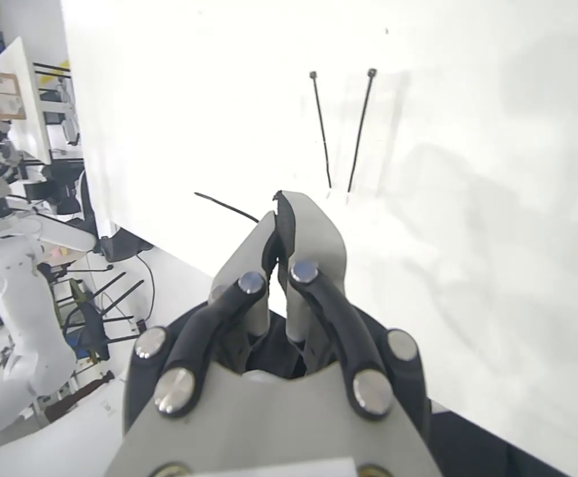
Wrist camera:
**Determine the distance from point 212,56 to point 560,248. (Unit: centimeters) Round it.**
They're about 37 cm apart.

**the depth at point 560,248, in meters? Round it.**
About 0.16 m from the camera.

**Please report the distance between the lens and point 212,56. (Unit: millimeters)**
The depth is 294 mm.

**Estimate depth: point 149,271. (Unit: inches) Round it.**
It's roughly 89 in from the lens.

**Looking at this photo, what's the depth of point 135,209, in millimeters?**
Estimated at 531 mm.

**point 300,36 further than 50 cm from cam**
no

